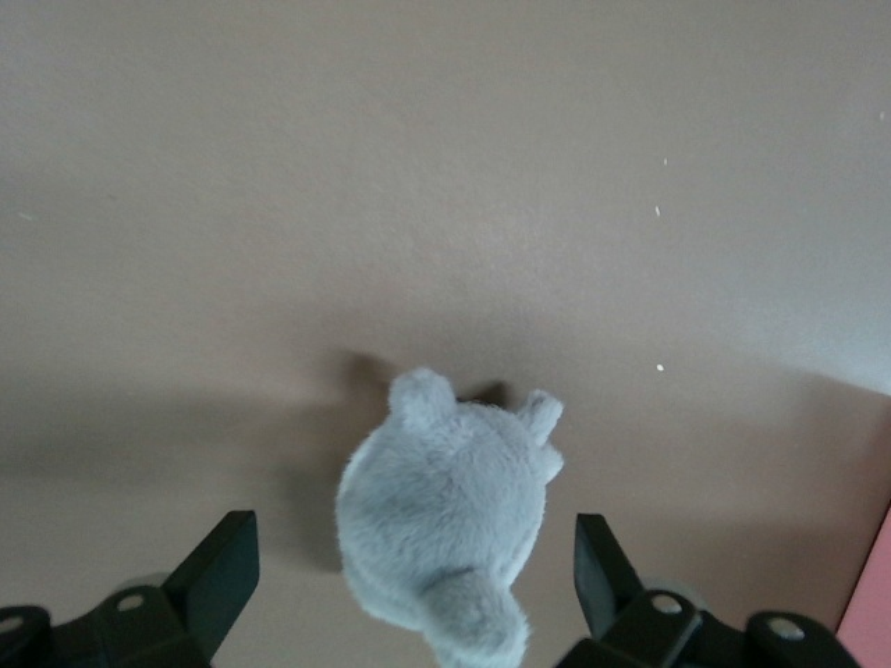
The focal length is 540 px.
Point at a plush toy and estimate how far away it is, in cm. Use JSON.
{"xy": [440, 494], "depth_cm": 18.4}
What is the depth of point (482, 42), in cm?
22.2
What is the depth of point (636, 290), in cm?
28.0
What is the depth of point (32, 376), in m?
0.184
